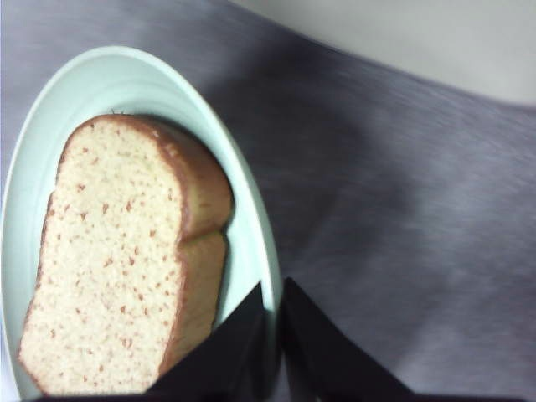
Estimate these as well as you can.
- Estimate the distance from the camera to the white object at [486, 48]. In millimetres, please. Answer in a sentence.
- From the lens, the white object at [486, 48] is about 144mm away.
